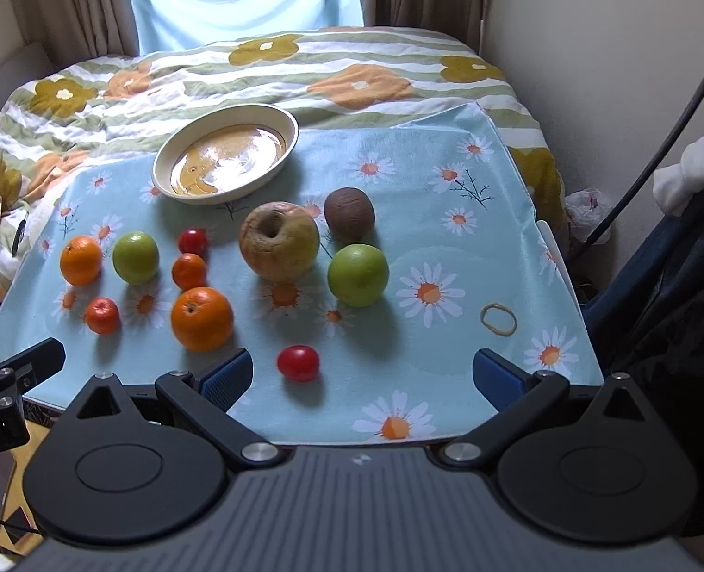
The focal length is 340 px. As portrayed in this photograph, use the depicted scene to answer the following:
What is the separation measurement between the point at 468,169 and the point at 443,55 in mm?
870

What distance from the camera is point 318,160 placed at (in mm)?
415

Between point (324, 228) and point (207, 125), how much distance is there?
266 millimetres

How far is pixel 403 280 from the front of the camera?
0.32 m

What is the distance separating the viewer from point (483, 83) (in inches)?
31.88

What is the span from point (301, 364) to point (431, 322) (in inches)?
4.73

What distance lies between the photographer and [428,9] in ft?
3.64

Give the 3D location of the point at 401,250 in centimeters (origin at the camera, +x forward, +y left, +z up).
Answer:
(34.2, -4.9, 3.5)

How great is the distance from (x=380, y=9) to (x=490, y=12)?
1.613ft

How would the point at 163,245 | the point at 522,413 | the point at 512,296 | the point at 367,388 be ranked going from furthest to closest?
the point at 163,245 → the point at 512,296 → the point at 367,388 → the point at 522,413

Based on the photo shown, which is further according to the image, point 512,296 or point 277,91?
point 277,91

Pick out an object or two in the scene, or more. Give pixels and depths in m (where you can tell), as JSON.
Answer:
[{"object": "small red tomato", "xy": [192, 242], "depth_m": 0.328}, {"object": "cream bowl", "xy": [282, 120], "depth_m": 0.423}, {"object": "green apple", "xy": [135, 256], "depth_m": 0.297}, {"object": "rubber band", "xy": [498, 319]}, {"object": "dull brown fruit", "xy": [349, 213], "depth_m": 0.324}]

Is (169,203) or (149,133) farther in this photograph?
(149,133)

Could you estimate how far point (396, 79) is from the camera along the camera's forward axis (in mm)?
838

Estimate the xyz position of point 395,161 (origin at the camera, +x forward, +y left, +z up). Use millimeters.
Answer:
(410, -55, 155)

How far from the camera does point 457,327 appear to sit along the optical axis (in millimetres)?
297

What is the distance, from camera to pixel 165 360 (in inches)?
11.23

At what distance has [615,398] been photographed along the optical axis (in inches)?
2.73
